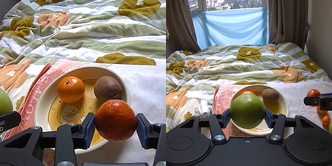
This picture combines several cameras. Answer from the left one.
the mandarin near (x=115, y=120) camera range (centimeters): 12.2
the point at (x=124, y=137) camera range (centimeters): 12.4
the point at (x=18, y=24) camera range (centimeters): 111.4
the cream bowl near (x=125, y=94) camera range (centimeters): 29.7
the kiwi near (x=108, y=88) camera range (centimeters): 30.1
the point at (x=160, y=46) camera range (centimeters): 60.6
